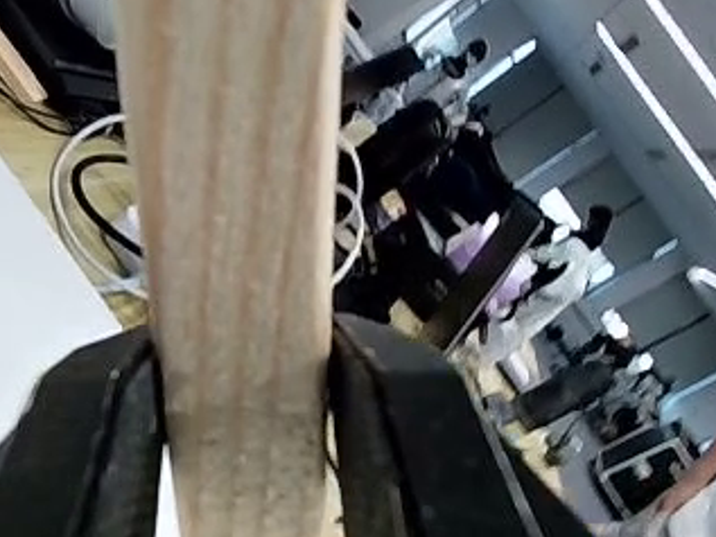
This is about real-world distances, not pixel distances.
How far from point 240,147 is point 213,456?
4.2cm

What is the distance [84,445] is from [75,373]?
1.5 cm

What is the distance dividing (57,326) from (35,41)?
251 millimetres

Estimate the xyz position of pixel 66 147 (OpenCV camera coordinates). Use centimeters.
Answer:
(-20.4, -8.5, 45.9)

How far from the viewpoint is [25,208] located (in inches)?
14.46

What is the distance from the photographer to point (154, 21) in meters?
0.072

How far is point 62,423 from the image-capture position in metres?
0.067

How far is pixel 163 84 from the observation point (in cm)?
7.5

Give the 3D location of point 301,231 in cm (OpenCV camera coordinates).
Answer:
(-0.7, -0.4, 8.2)

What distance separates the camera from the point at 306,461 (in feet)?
0.306

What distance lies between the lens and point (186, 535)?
0.314 ft

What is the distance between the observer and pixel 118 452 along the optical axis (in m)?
0.068

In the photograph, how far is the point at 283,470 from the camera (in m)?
0.093

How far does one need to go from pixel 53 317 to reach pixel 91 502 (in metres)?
0.305

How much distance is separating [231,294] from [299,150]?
1.9 centimetres

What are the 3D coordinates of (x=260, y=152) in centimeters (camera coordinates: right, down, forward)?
(-1.1, -1.3, 7.8)

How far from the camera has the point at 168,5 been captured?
0.072 metres
